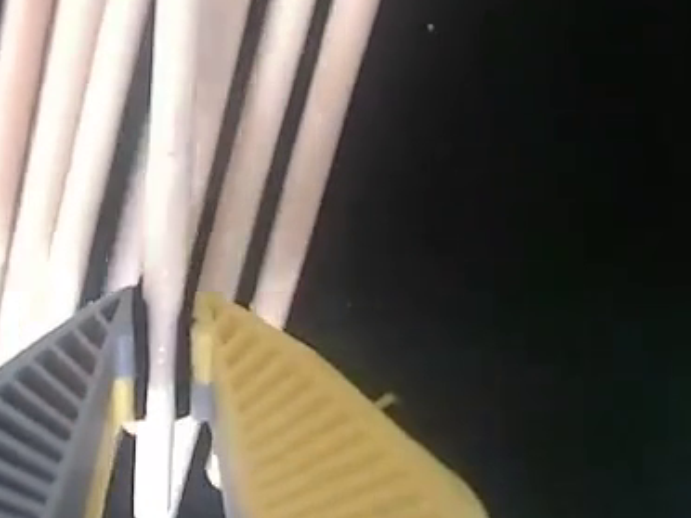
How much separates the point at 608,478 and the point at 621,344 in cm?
2.9

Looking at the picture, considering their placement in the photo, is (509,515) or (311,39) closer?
(311,39)

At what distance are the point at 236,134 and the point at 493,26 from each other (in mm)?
41

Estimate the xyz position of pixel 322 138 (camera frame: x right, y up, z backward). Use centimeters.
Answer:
(-0.3, 1.9, -12.9)

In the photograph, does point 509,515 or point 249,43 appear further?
point 509,515

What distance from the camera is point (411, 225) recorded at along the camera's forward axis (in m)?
0.14

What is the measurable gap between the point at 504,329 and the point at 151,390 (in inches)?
2.35

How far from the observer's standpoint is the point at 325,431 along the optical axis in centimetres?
10.0

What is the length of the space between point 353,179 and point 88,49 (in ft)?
0.15

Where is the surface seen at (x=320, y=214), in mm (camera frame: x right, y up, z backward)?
(-4, 7, -135)

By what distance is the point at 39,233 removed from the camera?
13.2 cm

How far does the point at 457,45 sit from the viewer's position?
12.5cm

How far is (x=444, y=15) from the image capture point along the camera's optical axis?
12.2cm

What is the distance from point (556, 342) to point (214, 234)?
0.06 m

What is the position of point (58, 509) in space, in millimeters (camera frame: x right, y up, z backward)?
(-29, -26, -86)

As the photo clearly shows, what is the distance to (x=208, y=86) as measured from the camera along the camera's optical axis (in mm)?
122

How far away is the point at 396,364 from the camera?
149mm

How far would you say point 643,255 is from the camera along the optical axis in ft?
0.47

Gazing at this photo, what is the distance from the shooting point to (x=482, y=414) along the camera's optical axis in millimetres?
156

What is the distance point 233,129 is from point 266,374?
40 mm
